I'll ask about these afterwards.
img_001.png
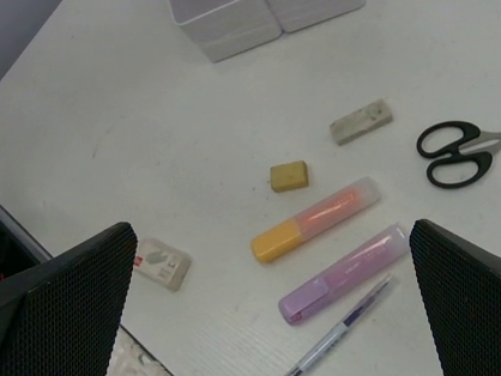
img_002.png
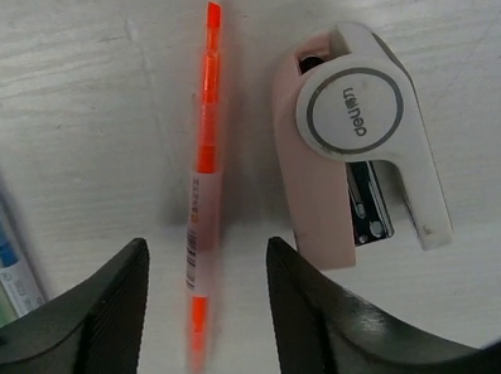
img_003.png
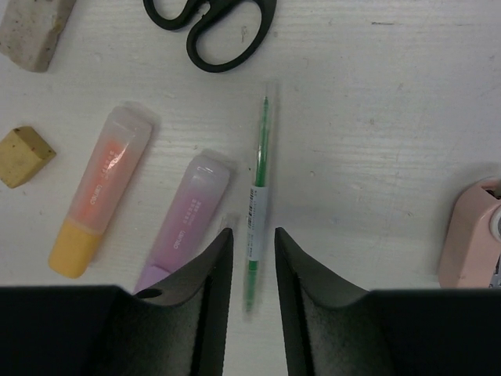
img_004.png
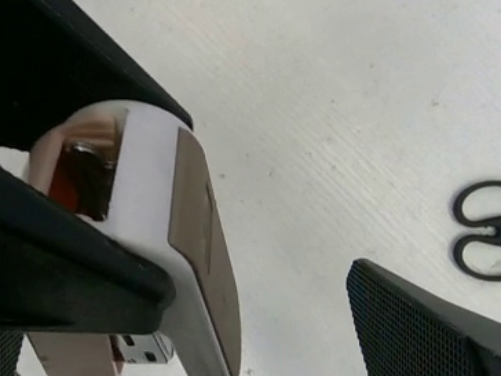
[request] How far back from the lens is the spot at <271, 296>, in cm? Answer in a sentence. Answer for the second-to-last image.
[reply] From the lens, the spot at <271, 296> is about 20.4 centimeters away.
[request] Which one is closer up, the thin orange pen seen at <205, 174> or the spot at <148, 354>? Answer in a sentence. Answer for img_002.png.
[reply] Depth-wise, of the thin orange pen seen at <205, 174> and the spot at <148, 354>, the nearer is the thin orange pen seen at <205, 174>.
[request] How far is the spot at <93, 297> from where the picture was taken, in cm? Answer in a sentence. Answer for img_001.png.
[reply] The distance from the camera to the spot at <93, 297> is 12.0 centimeters.
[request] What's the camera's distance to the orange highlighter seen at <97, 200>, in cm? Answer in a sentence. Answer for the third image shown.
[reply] The estimated depth of the orange highlighter seen at <97, 200> from the camera is 17.5 centimeters.
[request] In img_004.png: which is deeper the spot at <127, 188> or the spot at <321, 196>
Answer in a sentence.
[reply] Of the spot at <127, 188> and the spot at <321, 196>, the one sitting further away is the spot at <321, 196>.
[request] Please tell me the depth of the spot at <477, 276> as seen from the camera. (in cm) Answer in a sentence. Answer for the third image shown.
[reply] As far as I can tell, the spot at <477, 276> is 15.4 centimeters from the camera.
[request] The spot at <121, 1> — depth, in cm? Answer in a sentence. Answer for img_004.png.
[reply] The spot at <121, 1> is at a depth of 34.0 centimeters.
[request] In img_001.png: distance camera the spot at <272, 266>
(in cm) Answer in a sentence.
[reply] The camera sees the spot at <272, 266> at a depth of 41.1 centimeters.
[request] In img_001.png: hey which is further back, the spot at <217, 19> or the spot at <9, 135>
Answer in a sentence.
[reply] When the spot at <217, 19> and the spot at <9, 135> are compared by camera distance, the farther is the spot at <9, 135>.
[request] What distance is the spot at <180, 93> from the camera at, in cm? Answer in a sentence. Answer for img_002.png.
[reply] The camera is separated from the spot at <180, 93> by 13.6 centimeters.
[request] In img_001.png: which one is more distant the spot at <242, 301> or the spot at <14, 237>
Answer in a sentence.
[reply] Out of the spot at <242, 301> and the spot at <14, 237>, the one further from the camera is the spot at <14, 237>.
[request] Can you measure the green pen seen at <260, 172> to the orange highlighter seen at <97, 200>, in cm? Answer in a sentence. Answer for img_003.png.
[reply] Between the green pen seen at <260, 172> and the orange highlighter seen at <97, 200>, the distance is 9.4 centimeters.
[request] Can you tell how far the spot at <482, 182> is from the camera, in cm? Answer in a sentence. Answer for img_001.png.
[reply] The z-distance from the camera to the spot at <482, 182> is 35.9 centimeters.
